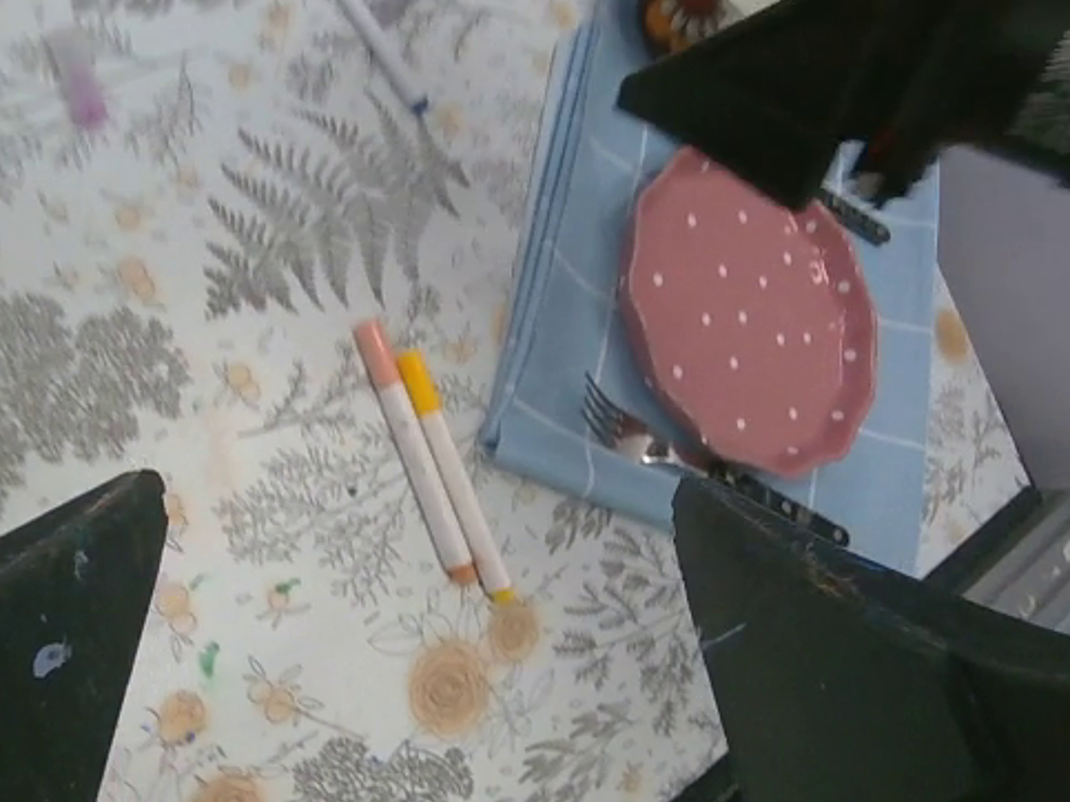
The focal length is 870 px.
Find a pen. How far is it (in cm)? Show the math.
Location: (410, 362)
Opposite edges: (406, 353), (504, 601)
Size in the image = √((504 - 406)² + (601 - 353)²) = 267 px
True size ≈ 12.1 cm
Distance from the camera = focal length · true size / size in the image = 870 · 12.1 / 267 = 39.4 cm
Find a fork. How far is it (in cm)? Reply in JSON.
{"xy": [616, 428], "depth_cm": 44.8}
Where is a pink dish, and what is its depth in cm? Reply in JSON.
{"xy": [745, 300], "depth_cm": 50.5}
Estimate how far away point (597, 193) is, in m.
0.474
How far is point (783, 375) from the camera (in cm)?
50.8
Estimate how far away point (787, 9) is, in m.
0.251
